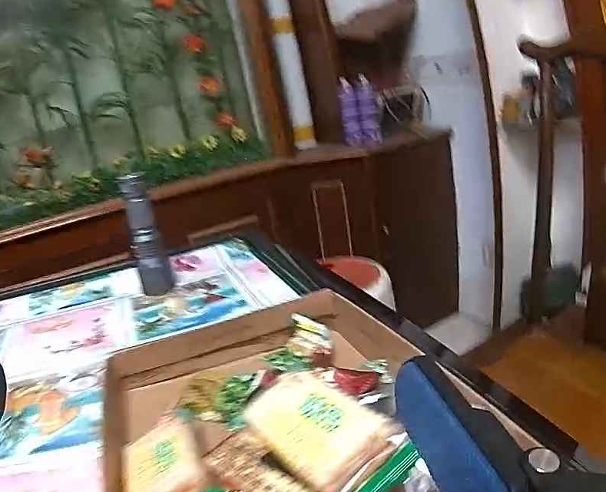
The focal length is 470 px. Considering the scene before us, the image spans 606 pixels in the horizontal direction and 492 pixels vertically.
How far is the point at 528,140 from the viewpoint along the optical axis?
1217 mm

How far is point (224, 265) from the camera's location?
628mm

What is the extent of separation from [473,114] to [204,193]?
0.957 metres

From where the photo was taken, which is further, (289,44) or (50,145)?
(289,44)

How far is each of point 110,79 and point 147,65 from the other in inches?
5.04

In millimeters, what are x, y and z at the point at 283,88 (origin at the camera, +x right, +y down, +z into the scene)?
(-54, -522, 1514)

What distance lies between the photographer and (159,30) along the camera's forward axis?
4.398 feet

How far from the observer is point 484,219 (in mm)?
1635

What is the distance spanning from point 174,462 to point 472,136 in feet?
5.168

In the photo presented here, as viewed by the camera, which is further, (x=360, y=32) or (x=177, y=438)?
(x=360, y=32)

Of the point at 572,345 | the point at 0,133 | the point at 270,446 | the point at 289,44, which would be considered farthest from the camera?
the point at 289,44

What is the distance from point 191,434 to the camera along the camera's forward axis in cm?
25.6

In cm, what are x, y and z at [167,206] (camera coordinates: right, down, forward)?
(-40.3, -11.6, 136.0)

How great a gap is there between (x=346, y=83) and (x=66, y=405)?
1.370 m

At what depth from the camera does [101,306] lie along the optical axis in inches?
21.72

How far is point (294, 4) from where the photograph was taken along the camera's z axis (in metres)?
1.552

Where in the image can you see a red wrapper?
[354, 379]

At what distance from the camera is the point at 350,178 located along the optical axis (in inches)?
59.83

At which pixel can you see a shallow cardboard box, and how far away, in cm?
(341,320), 41.6 cm
